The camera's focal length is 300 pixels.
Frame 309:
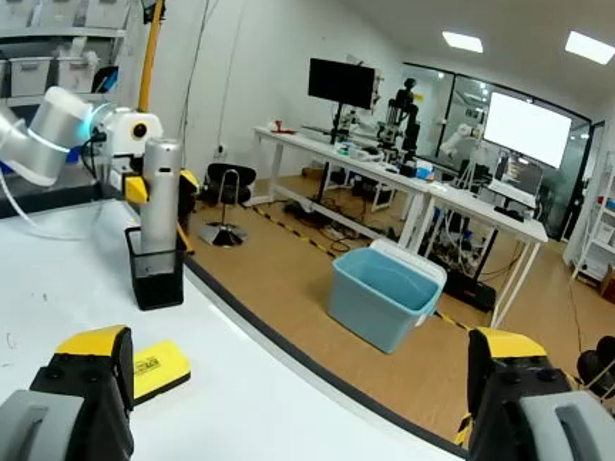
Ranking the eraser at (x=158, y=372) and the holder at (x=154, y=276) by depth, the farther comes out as the holder.
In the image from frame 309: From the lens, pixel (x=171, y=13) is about 1.85 m away.
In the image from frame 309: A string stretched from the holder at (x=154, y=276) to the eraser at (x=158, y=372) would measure 0.14 m.
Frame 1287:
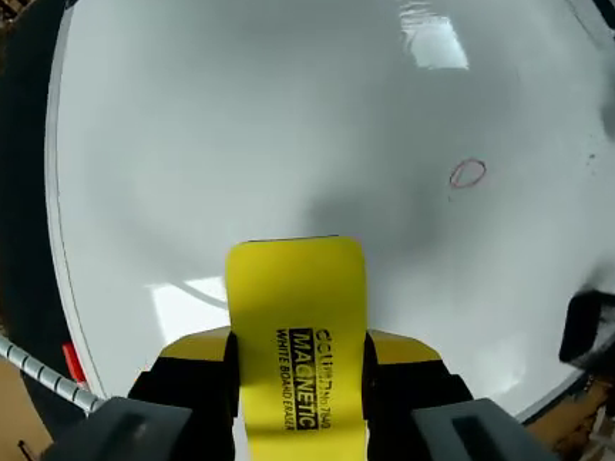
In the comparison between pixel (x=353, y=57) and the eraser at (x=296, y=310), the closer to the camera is the eraser at (x=296, y=310).
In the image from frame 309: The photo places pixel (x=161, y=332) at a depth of 0.35 m.
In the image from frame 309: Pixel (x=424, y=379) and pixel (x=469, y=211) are 0.93 m apart.
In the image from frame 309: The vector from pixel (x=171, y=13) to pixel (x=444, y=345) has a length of 3.18 m.
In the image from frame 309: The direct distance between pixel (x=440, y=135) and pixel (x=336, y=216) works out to 3.80 m.
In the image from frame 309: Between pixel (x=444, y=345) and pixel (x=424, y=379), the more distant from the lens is pixel (x=444, y=345).
